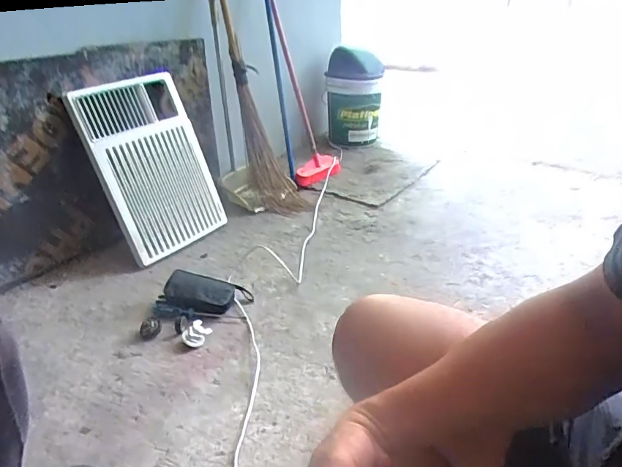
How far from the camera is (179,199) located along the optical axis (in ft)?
5.26

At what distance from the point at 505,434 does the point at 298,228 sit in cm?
131.4

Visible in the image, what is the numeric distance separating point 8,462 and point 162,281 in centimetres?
77.3

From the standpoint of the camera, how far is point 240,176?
1908 millimetres

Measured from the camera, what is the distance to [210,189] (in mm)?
1683

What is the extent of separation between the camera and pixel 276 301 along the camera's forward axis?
1.35m

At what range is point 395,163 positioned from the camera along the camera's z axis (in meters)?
2.36

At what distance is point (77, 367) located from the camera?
1.13 metres

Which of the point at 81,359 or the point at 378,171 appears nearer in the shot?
the point at 81,359

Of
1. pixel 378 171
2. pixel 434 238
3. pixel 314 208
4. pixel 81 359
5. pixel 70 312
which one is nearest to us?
pixel 81 359

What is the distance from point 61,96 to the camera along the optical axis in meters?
1.31

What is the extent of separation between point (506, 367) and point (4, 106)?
1351 mm

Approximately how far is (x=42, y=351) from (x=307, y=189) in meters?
1.23

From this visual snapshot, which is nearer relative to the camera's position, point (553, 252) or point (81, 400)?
point (81, 400)

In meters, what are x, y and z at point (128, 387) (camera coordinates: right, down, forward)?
(-0.421, 0.355, 1.070)

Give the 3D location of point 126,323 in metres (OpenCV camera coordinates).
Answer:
(-0.498, 0.243, 1.256)

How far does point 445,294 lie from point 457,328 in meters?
0.84

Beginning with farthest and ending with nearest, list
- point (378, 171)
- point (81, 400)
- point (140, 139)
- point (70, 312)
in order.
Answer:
point (378, 171) → point (140, 139) → point (70, 312) → point (81, 400)

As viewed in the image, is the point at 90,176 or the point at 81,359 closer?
the point at 81,359

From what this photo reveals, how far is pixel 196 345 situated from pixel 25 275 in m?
0.61

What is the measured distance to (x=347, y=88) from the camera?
7.522 feet

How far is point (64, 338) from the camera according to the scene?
1.23m

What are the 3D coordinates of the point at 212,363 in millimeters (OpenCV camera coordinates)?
(-240, 317, 1130)
